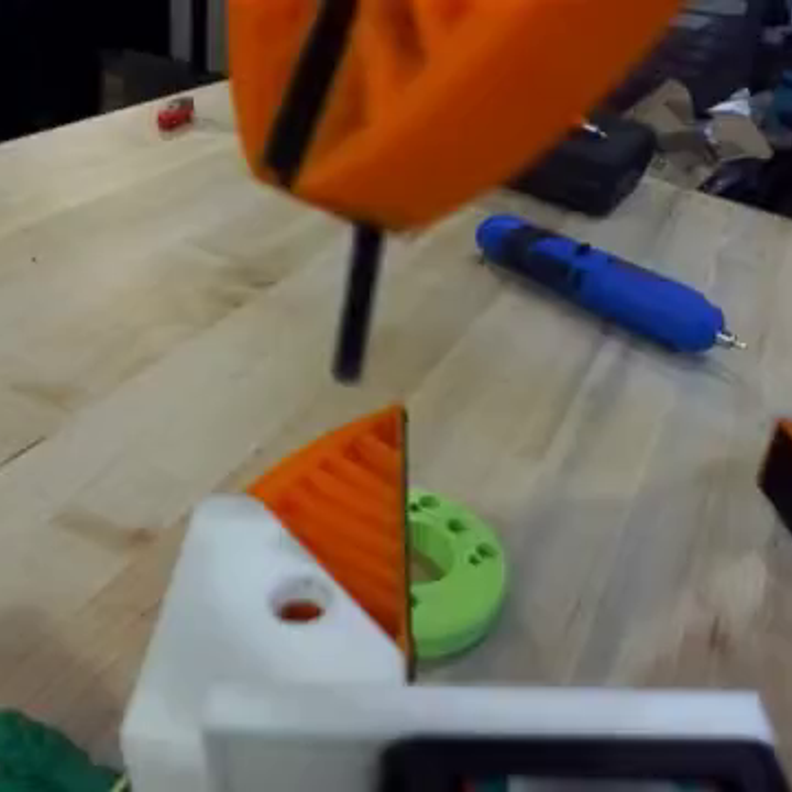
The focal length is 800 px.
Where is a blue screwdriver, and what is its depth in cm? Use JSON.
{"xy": [656, 306], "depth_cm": 59.0}
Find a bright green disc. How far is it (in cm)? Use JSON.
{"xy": [456, 603], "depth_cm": 34.6}
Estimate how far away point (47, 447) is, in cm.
41.0
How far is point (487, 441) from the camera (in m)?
0.477
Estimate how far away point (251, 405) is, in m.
0.466
